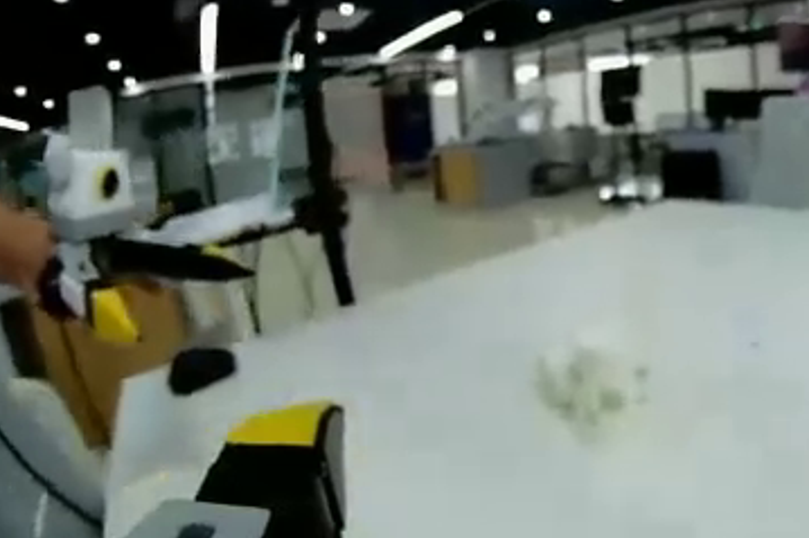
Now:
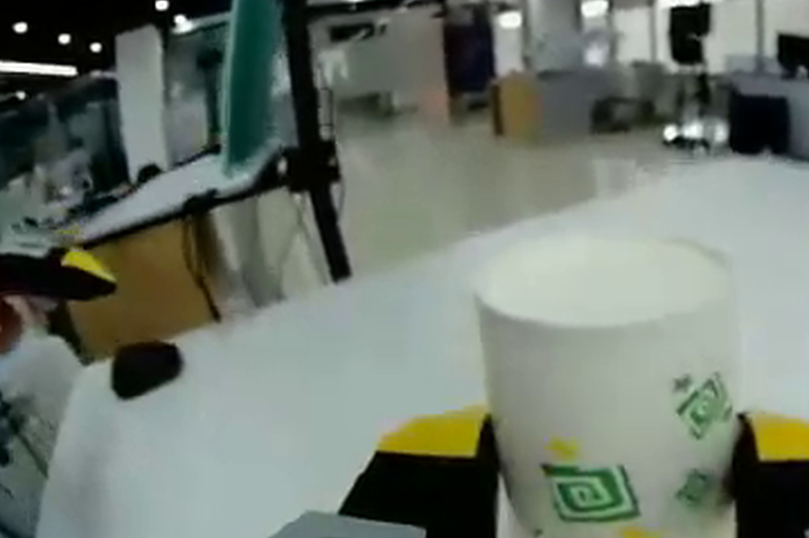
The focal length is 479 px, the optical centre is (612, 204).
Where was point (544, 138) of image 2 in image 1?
[486, 202]
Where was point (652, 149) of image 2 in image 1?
[590, 207]
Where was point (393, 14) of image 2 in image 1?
[331, 84]
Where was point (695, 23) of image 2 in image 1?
[625, 85]
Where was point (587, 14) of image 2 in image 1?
[519, 81]
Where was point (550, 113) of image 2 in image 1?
[491, 178]
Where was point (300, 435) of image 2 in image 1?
[368, 392]
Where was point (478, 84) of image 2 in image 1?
[418, 153]
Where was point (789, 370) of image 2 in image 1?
[716, 321]
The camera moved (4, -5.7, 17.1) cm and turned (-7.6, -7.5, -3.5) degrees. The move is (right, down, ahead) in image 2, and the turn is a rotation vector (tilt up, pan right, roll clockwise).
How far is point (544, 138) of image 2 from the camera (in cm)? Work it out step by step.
In image 1: (486, 202)
Lens distortion: small
With the camera's turn undone = (486, 202) rotated by (7.6, 7.5, 3.5) degrees = (553, 133)
Disparity in x = 553 - 544 = 9 px, too small to triangulate
Estimated depth ≈ 538.4 cm
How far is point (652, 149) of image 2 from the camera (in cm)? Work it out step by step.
In image 1: (590, 207)
Lens distortion: small
With the camera's turn undone = (590, 207) rotated by (7.6, 7.5, 3.5) degrees = (655, 144)
Disparity in y = 144 - 149 = -5 px, too small to triangulate
Estimated depth ≈ 492.3 cm
